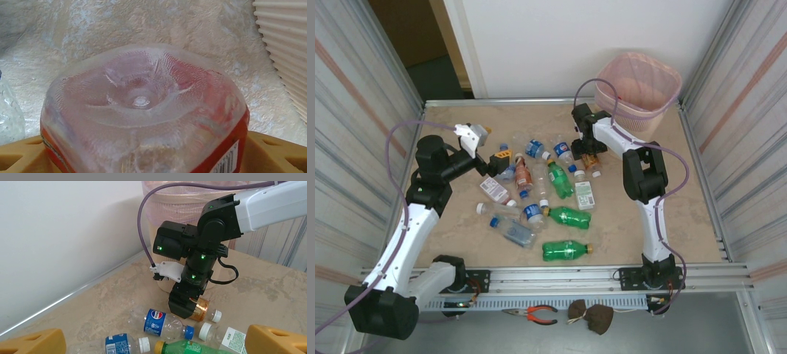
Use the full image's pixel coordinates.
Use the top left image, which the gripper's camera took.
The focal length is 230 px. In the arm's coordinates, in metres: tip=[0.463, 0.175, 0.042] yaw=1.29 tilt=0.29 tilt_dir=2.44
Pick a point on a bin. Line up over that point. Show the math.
Bin: at (302, 38)
Going straight down, the gripper lands at: (147, 112)
Offset right in the picture: about 0.057 m
Offset up in the picture: about 0.043 m
Picture right, in the arm's axes = (cos(yaw), sin(yaw)) = (cos(1.29), sin(1.29)) = (0.277, 0.961)
Picture up, in the arm's axes = (-sin(yaw), cos(yaw)) = (-0.961, 0.277)
Move = offset right * picture right + offset up * picture up = 0.057 * (0.277, 0.961) + 0.043 * (-0.961, 0.277) = (-0.026, 0.067) m
Target = tip + move = (0.463, 0.175) + (-0.026, 0.067) = (0.437, 0.242) m
Distance to move = sqrt((-0.026)^2 + 0.067^2) = 0.072 m
Already lined up (within 0.02 m)? 0.072 >= 0.02, so no
